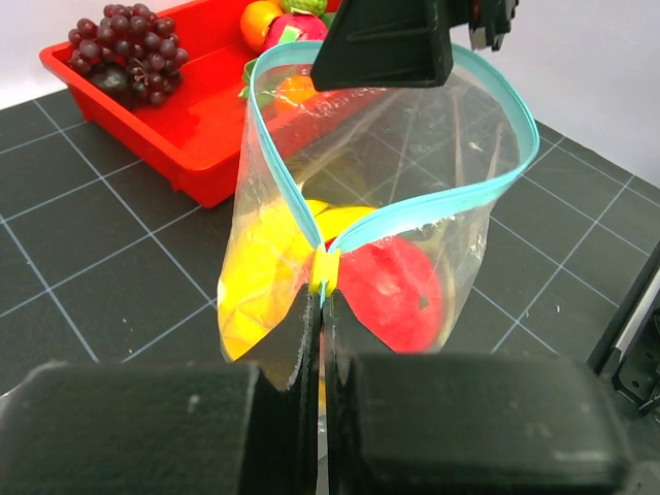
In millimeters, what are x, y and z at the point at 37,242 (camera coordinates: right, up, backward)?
(-294, 7, -402)

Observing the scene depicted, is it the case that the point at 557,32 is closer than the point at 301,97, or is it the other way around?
the point at 301,97

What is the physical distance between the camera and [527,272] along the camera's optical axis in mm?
447

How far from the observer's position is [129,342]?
0.35 m

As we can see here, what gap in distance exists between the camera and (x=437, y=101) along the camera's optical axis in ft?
0.80

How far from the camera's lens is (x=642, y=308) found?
42.8 centimetres

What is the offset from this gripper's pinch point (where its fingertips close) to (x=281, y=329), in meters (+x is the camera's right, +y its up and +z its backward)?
(-0.010, -0.002, 0.045)

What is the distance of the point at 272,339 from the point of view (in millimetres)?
97

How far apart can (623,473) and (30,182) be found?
560mm

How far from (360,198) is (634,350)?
0.32 m

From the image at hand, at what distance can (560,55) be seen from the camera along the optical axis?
0.61m

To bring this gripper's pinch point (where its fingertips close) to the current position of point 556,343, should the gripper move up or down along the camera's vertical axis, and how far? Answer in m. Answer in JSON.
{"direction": "down", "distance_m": 0.075}

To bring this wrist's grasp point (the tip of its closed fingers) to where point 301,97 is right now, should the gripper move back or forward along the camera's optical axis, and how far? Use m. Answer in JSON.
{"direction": "forward", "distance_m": 0.087}

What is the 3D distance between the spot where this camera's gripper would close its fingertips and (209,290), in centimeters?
26.8

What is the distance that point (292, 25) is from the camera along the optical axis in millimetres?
535

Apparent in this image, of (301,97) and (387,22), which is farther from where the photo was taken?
(301,97)

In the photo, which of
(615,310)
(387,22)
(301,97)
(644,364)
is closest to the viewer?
(387,22)

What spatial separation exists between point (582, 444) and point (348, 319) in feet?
0.28

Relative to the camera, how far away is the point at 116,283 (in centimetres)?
38.4

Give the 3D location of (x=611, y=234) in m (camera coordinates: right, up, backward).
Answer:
(0.349, 0.019, -0.499)

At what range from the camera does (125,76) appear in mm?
498

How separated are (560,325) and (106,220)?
0.49 meters

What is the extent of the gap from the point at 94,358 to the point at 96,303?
0.178 ft

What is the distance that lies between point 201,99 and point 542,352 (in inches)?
20.73

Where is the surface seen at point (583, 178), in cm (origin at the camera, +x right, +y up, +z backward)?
(35.2, 9.9, -55.9)

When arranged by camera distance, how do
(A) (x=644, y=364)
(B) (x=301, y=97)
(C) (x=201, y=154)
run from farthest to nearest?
1. (C) (x=201, y=154)
2. (A) (x=644, y=364)
3. (B) (x=301, y=97)

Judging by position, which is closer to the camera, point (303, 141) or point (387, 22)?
point (387, 22)
